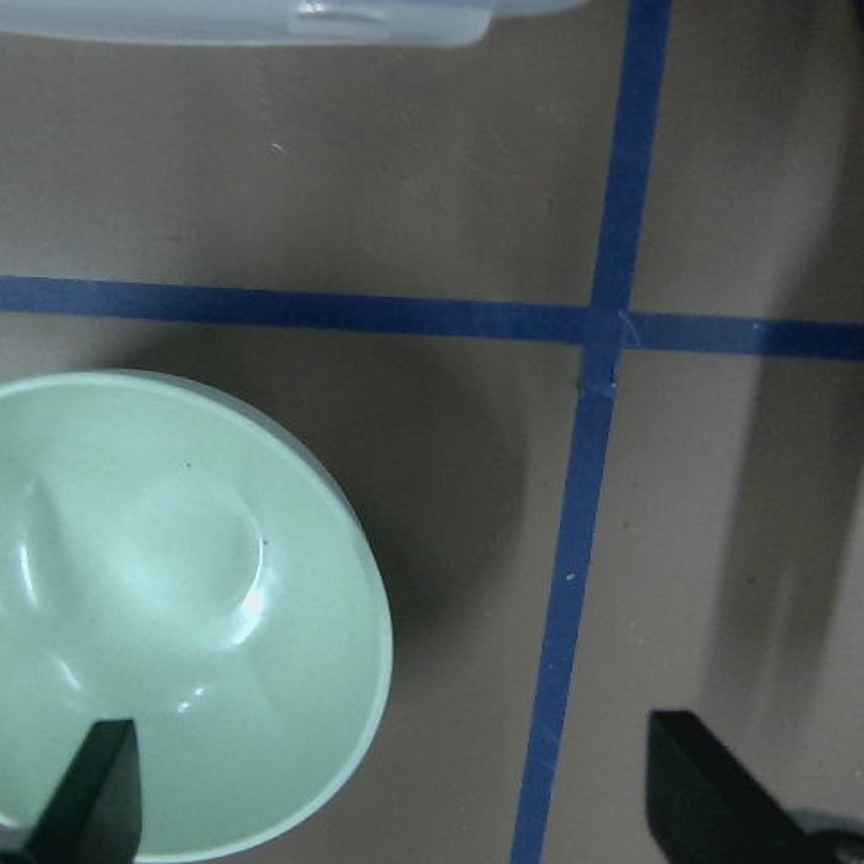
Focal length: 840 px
The sideways correction needed to align the end effector with the green bowl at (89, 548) is 3.3 inches left.
To be level with the green bowl, the gripper must still advance 3.7 inches.
To point straight at the green bowl, the robot's hand shifts in its camera picture up.
